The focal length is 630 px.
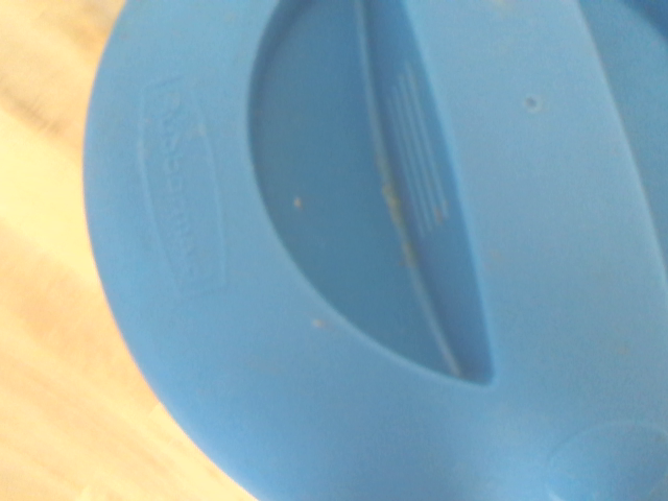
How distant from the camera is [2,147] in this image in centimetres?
29.4
